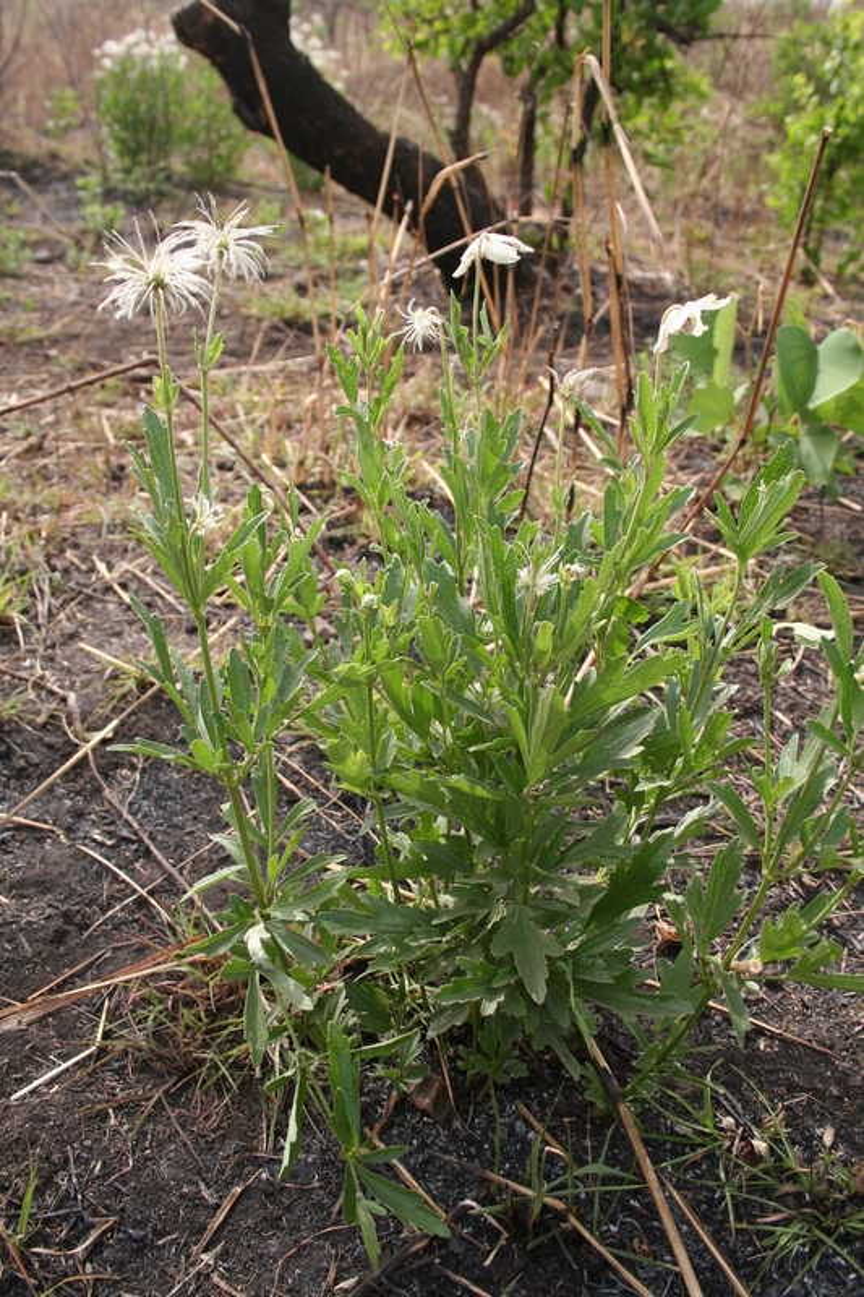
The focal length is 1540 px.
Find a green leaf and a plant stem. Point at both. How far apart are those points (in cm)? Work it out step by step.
Green leaf: pixel (344, 1088), depth ≈ 93.1 cm
Plant stem: pixel (227, 762), depth ≈ 95.2 cm
Offset in the image plane ≈ 20.9 cm
Depth offset = 95.2 − 93.1 = 2.1 cm
Distance = √(offset in the image plane² + depth offset²) = √(20.9² + 2.1²) = 21.0 cm
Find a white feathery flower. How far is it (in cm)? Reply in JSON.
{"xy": [151, 276], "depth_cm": 88.0}
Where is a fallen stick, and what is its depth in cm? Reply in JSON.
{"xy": [253, 467], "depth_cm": 122.8}
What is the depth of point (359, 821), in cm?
132.4
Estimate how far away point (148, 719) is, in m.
1.456
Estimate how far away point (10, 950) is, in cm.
121.9
